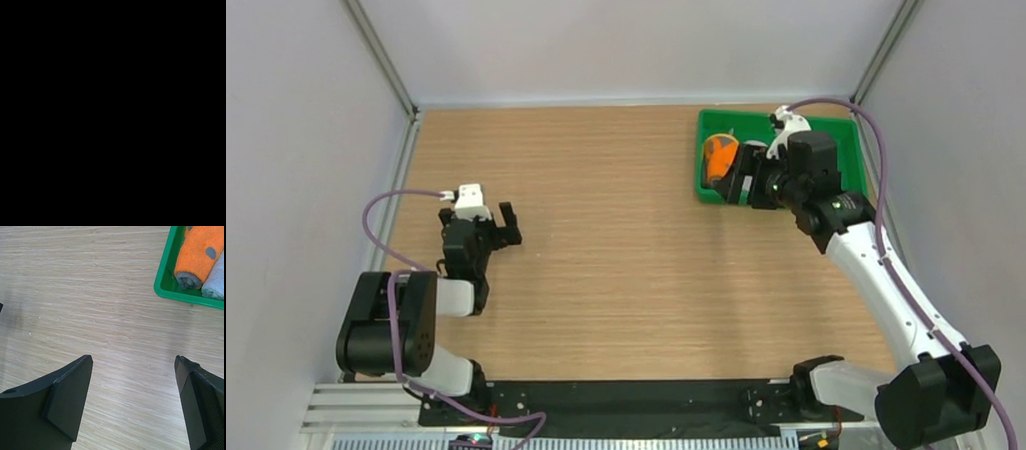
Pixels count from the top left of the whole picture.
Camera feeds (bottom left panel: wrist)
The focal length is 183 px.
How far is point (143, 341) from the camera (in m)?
0.367
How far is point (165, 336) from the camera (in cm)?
35.1
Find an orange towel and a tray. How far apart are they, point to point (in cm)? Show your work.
Orange towel: pixel (201, 255), depth ≈ 27.8 cm
Tray: pixel (210, 303), depth ≈ 26.7 cm
Gap across the image ≈ 7.6 cm
Depth gap = 27.8 − 26.7 = 1.1 cm
Distance = √(gap across the image² + depth gap²) = √(7.6² + 1.1²) = 7.7 cm
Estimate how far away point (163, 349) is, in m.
0.351
